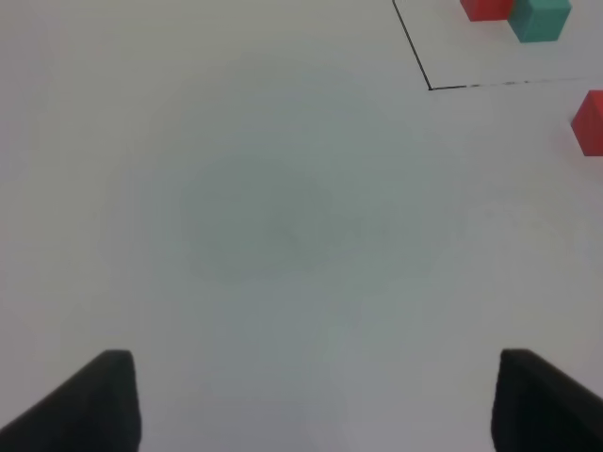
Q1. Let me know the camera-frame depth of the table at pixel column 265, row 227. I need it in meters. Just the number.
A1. 0.421

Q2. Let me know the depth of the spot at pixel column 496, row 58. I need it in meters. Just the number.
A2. 0.552

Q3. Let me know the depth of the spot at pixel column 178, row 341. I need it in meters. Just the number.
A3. 0.363

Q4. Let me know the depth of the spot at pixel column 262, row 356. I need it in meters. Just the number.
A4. 0.358

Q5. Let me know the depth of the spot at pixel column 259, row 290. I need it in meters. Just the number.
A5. 0.387

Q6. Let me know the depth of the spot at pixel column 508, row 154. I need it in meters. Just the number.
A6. 0.475

